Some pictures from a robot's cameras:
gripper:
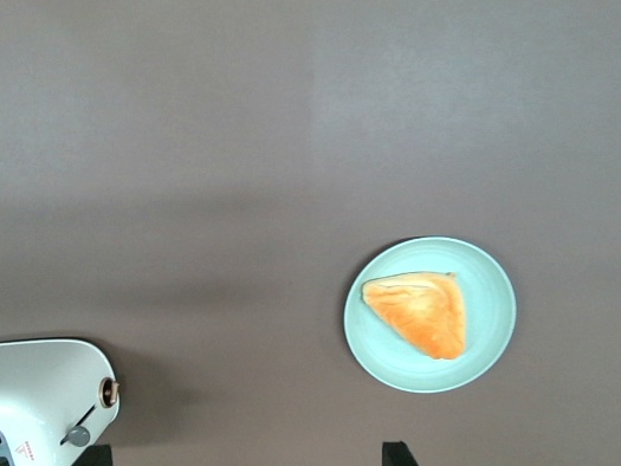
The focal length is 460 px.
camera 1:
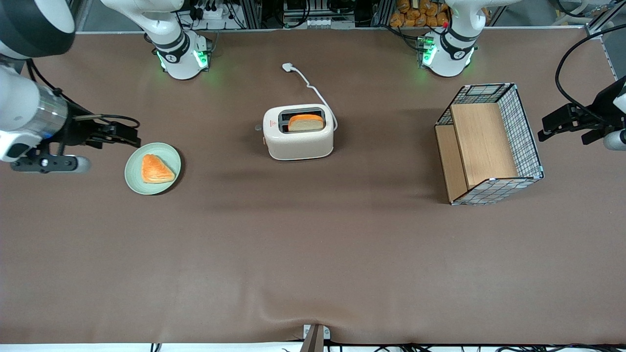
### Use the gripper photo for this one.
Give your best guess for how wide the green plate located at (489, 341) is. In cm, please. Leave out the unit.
20.3

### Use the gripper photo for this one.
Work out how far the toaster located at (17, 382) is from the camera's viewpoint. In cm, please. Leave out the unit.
50.1

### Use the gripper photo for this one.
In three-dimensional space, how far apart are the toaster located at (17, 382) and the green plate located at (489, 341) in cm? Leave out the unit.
55.0

